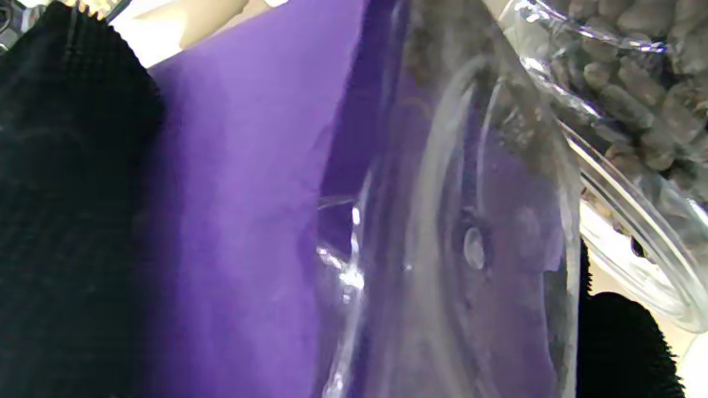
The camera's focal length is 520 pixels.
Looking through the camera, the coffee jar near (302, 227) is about 5.7 cm away.
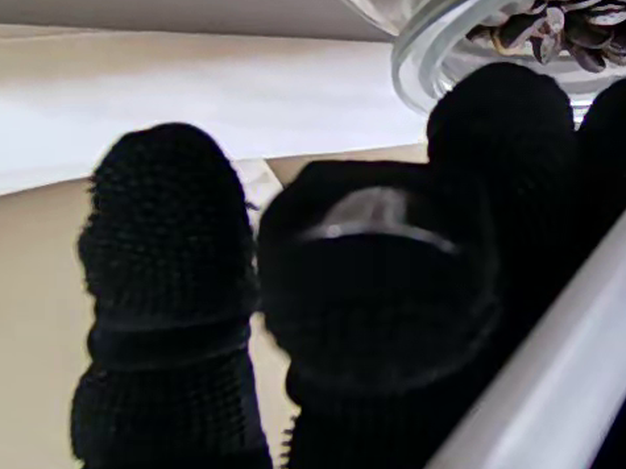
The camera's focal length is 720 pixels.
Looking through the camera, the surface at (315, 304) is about 7.0 cm away.
